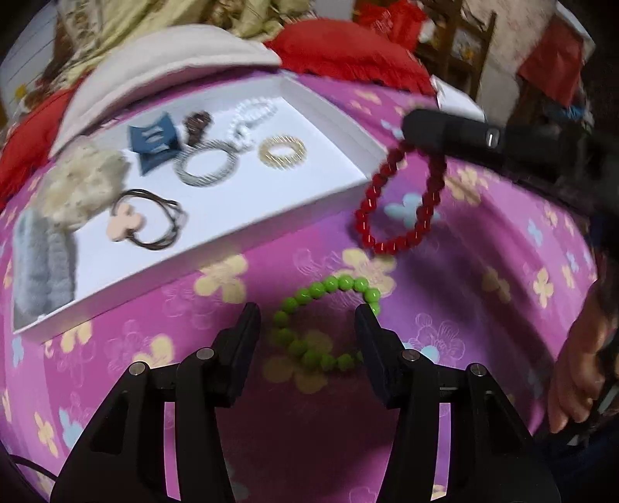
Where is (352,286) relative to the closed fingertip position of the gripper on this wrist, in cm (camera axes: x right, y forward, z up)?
(2.8, 1.1, 1.4)

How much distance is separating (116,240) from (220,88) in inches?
8.03

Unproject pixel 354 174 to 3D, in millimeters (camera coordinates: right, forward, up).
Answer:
(42, 194, 68)

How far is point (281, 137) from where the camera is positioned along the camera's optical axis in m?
0.212

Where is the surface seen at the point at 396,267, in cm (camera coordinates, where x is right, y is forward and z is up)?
(6.1, 15.3, -1.0)

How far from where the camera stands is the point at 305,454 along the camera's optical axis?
0.092m

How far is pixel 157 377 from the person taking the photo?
6.5 cm

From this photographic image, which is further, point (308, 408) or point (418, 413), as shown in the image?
point (308, 408)

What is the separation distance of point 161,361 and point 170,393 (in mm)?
63

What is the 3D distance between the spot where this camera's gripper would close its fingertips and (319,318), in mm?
8

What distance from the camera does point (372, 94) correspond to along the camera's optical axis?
1.005 ft

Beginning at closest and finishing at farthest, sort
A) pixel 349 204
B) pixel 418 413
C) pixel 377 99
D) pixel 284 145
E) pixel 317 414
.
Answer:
pixel 418 413, pixel 317 414, pixel 349 204, pixel 284 145, pixel 377 99

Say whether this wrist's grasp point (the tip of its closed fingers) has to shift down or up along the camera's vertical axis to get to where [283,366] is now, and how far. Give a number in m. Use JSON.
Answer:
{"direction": "down", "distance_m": 0.026}

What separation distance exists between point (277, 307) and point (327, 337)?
0.033 meters

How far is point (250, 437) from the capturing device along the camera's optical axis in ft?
0.311

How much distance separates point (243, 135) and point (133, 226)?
0.131 m

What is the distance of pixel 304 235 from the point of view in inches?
6.28

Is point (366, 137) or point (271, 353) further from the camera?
point (366, 137)

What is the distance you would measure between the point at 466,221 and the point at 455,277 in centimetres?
6.7

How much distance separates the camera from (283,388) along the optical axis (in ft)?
0.364

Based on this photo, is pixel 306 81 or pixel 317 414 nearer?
pixel 317 414

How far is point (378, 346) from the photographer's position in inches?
3.22

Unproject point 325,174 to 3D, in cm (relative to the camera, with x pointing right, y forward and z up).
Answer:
(1.6, 19.1, 6.5)

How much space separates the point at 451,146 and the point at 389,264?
3.76 inches

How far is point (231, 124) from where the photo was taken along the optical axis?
8.66 inches

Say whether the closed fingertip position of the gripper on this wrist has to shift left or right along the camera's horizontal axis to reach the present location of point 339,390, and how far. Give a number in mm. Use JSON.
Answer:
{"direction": "right", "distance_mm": 18}

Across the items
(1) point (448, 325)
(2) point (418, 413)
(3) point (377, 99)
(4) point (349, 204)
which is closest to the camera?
(2) point (418, 413)
